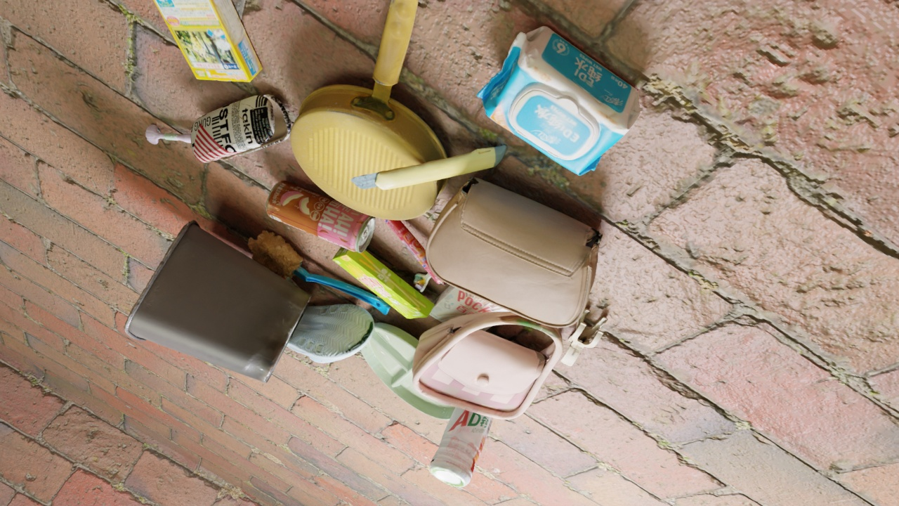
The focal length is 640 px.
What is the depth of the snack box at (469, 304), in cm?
94.9
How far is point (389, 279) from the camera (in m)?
0.969
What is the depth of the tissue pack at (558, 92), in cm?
61.5
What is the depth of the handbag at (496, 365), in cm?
95.1
